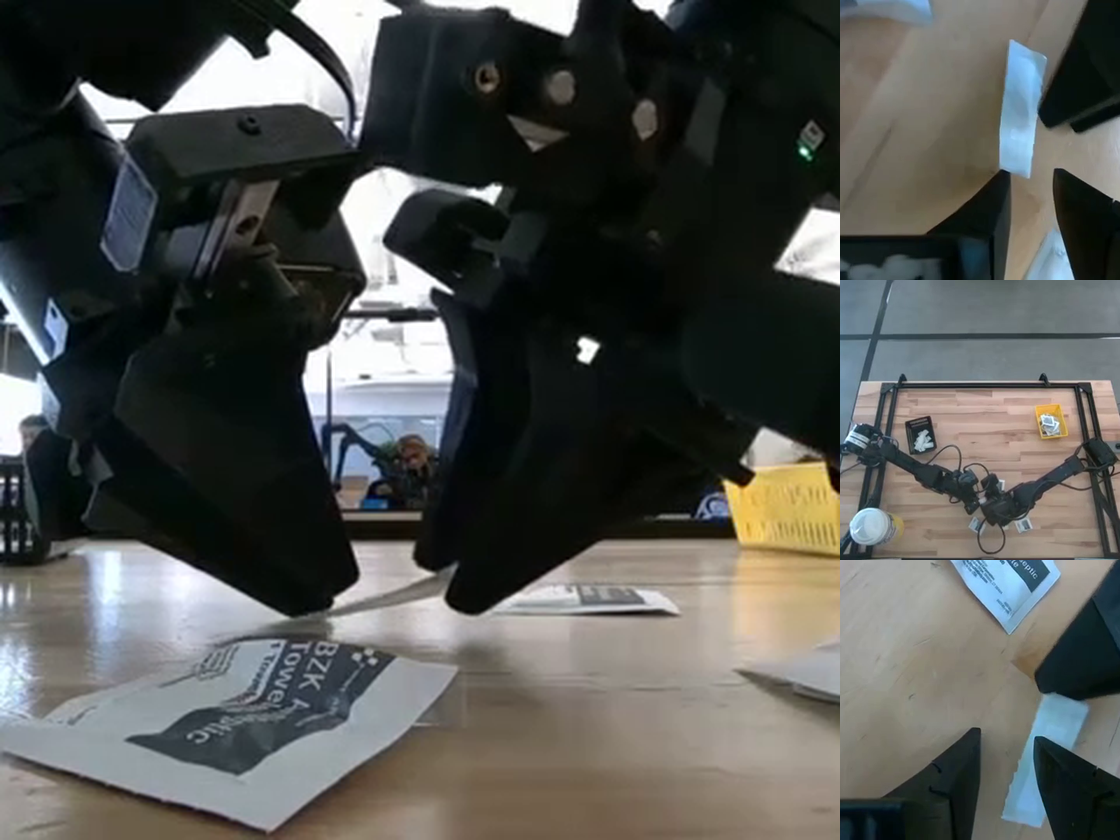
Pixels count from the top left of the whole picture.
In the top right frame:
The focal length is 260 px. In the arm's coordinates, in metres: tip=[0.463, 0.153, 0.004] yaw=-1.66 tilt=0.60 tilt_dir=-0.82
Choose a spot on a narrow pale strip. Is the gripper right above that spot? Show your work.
Narrow pale strip: pixel (1021, 109)
Spot straight below the gripper: (1025, 180)
Gap right in the image ≈ -0.004 m
Gap up in the image ≈ 0.033 m
Image right, in the arm's axes = (cos(yaw), sin(yaw)) = (cos(-1.66), sin(-1.66)) = (-0.089, -0.996)
Image up, in the arm's axes = (-sin(yaw), cos(yaw)) = (0.996, -0.089)
Move = gap right * image right + gap up * image up = -0.004 * (-0.089, -0.996) + 0.033 * (0.996, -0.089) = (0.033, 0.001) m
New position = tip + move = (0.463, 0.153) + (0.033, 0.001) = (0.496, 0.154) m
Length of the move = sqrt(0.033^2 + 0.001^2) = 0.033 m
Lined up (within 0.02 m)? 0.033 >= 0.02, so no
